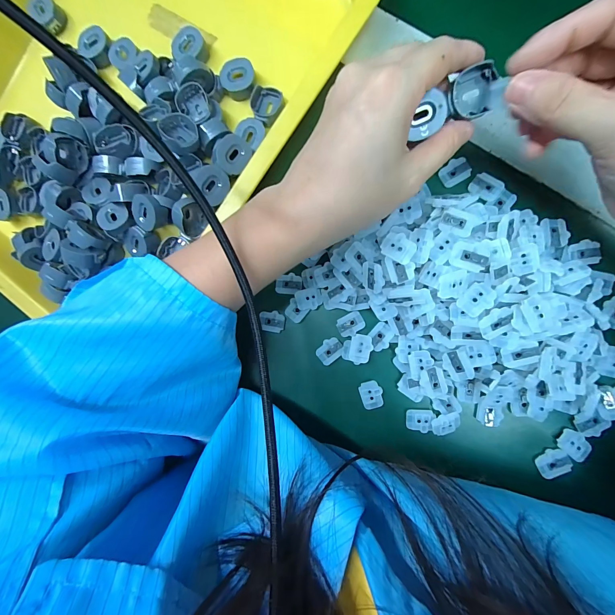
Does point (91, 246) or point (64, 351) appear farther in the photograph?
point (91, 246)

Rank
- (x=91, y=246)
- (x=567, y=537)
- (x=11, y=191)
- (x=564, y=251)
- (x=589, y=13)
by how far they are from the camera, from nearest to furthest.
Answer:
1. (x=589, y=13)
2. (x=567, y=537)
3. (x=564, y=251)
4. (x=91, y=246)
5. (x=11, y=191)

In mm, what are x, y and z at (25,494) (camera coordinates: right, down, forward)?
(-131, 87, 142)

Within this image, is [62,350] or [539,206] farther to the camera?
[539,206]

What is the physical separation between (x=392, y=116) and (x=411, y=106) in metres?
0.01

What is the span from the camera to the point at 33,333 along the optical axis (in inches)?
6.67

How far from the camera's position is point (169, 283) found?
0.17 metres

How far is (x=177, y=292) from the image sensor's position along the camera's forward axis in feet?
0.57

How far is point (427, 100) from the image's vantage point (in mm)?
173

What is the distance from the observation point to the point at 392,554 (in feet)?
0.56

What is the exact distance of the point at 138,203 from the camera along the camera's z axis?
0.780 ft

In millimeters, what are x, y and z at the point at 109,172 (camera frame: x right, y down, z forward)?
(-163, -111, 251)

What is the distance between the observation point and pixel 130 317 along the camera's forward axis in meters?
0.17

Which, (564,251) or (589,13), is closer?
(589,13)

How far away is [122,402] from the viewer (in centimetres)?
18.8

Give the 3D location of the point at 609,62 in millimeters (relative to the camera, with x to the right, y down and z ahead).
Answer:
(149, -121, 150)

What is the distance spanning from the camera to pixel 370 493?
0.19 m

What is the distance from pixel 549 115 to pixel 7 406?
29.3 centimetres

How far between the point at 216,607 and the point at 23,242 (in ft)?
1.01

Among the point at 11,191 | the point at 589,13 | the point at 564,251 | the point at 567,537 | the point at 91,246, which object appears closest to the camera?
the point at 589,13

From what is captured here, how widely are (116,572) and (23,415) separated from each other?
0.278 feet

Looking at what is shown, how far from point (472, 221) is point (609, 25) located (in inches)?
3.82

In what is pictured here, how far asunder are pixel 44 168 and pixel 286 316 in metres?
0.22
